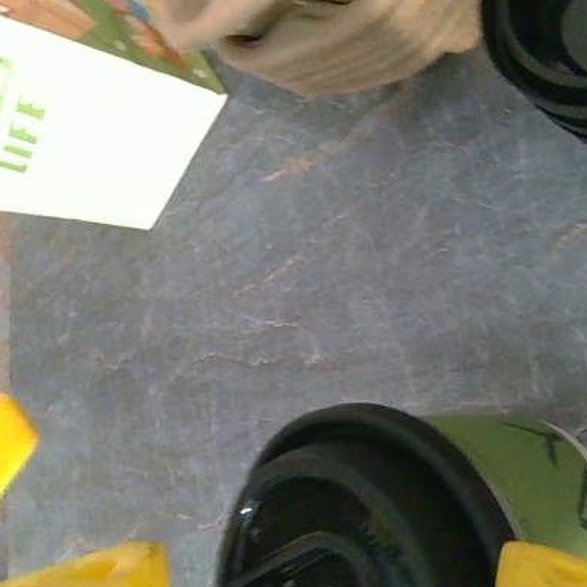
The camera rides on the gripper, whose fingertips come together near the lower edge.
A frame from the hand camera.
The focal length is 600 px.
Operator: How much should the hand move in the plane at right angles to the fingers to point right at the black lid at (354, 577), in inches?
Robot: right by 0.2 inches, down by 1.4 inches
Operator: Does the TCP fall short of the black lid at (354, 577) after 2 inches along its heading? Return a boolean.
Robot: false
